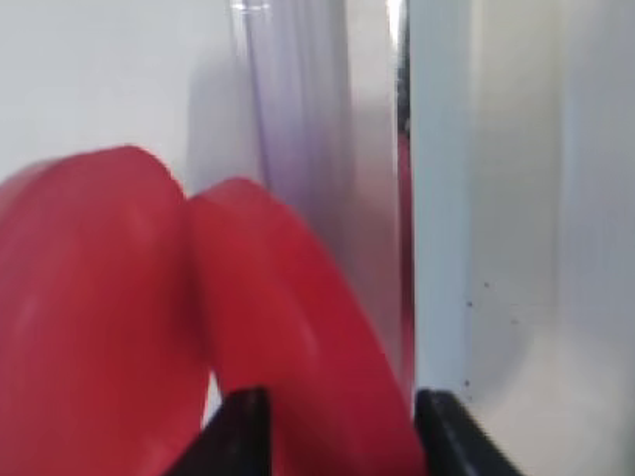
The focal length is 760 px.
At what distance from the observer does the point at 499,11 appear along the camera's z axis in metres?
0.133

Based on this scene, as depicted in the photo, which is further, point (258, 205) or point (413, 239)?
point (413, 239)

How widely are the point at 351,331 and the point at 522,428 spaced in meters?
0.090

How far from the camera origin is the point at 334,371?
0.093 m

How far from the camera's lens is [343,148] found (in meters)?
0.150

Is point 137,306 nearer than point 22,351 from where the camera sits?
No

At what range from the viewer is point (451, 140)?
14.5 centimetres

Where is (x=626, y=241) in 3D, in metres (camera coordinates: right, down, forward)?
(0.059, 0.001, 0.145)

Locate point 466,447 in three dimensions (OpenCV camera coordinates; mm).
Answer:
(19, 26, 95)

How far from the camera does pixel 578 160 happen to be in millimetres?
141

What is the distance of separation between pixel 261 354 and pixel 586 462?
98mm

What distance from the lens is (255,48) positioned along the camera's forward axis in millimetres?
146

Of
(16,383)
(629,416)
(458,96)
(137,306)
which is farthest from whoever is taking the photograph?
(629,416)

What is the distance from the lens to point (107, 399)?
0.373ft

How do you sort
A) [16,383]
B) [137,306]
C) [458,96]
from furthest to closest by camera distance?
[458,96] → [137,306] → [16,383]

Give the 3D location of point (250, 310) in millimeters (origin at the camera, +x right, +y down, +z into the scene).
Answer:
(-9, 10, 108)

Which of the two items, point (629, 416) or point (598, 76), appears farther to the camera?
point (629, 416)

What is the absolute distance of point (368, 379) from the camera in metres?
0.094

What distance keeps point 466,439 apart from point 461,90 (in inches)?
2.70

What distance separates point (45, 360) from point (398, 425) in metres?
0.047

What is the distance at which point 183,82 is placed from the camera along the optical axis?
0.501ft

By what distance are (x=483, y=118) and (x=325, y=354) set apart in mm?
68

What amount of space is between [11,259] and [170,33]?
6.8cm
